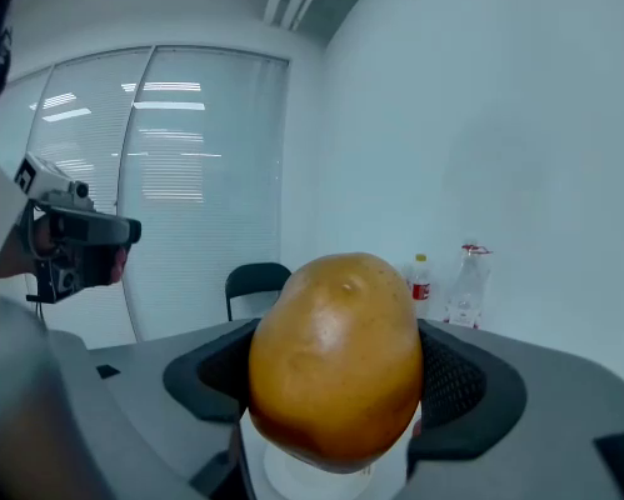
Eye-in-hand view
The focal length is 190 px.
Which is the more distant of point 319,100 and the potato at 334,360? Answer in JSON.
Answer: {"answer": "point 319,100"}
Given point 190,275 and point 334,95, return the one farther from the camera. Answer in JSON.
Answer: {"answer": "point 190,275"}
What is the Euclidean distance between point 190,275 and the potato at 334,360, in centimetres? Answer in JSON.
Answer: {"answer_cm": 146.6}
